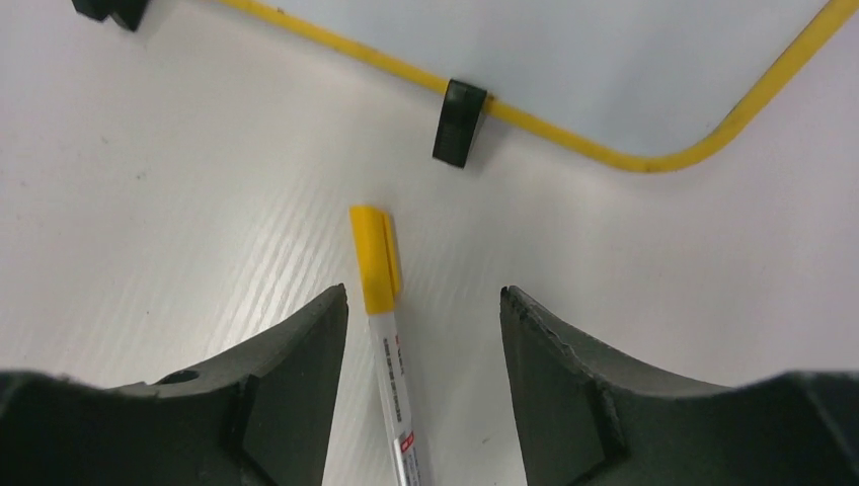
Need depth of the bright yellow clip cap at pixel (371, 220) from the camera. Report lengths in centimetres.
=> 16.6 cm
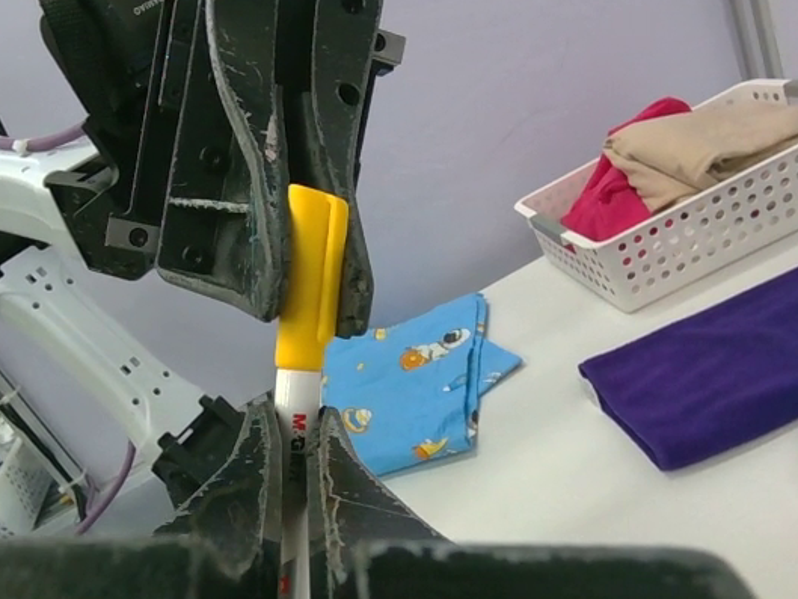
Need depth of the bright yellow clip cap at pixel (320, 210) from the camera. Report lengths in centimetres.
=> 14.2 cm
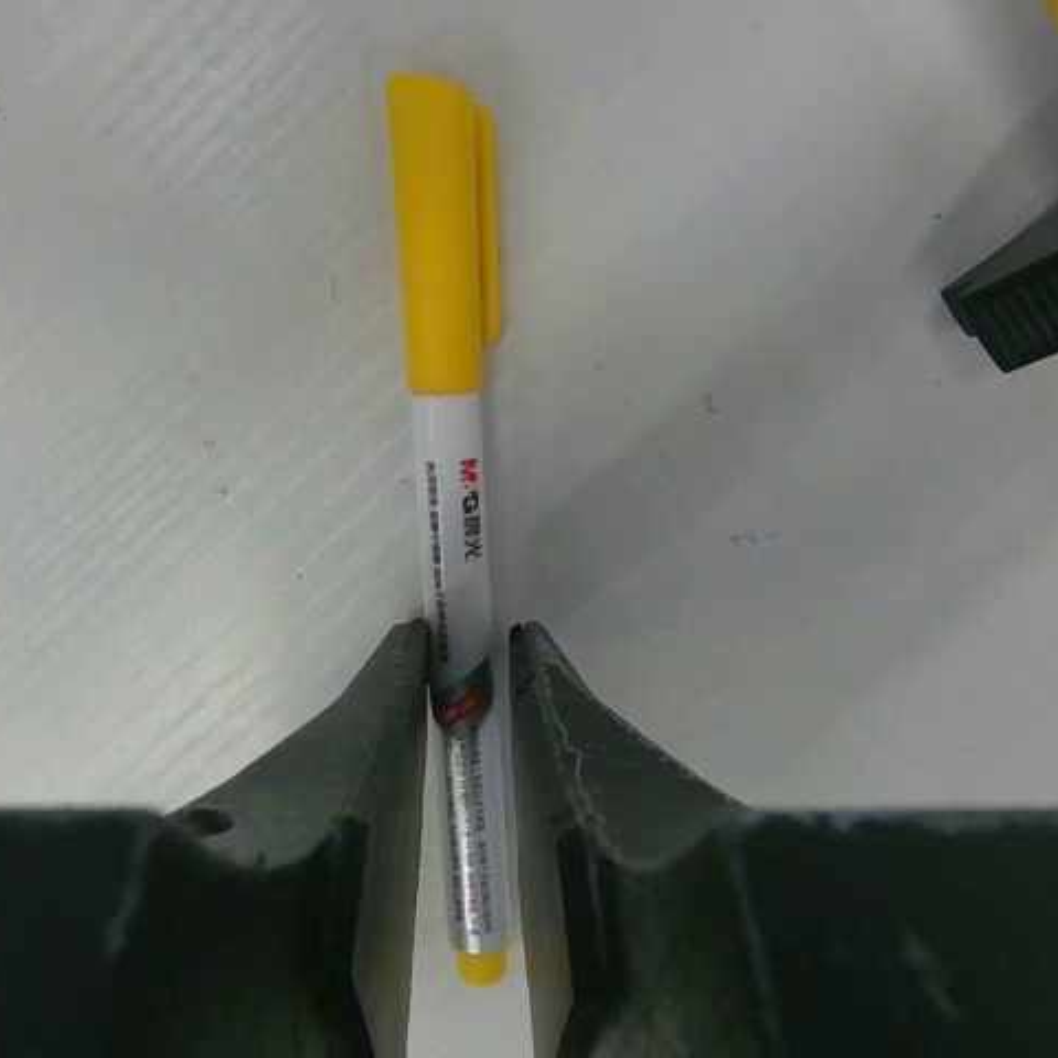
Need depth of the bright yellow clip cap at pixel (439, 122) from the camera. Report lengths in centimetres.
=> 12.4 cm
